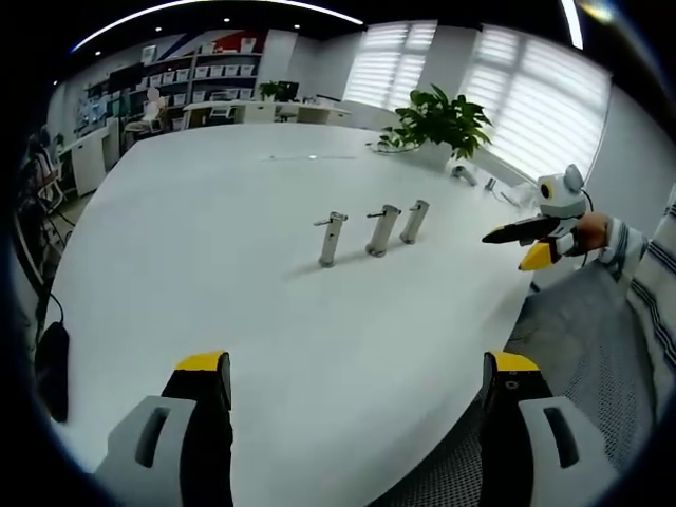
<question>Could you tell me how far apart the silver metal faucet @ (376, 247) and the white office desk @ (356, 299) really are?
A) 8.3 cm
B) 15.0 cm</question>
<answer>A) 8.3 cm</answer>
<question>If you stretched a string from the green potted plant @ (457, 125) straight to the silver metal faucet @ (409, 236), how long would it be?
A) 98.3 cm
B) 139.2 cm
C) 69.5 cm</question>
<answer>C) 69.5 cm</answer>
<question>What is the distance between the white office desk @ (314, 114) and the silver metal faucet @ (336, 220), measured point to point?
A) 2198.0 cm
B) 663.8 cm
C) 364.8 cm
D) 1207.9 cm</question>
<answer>C) 364.8 cm</answer>
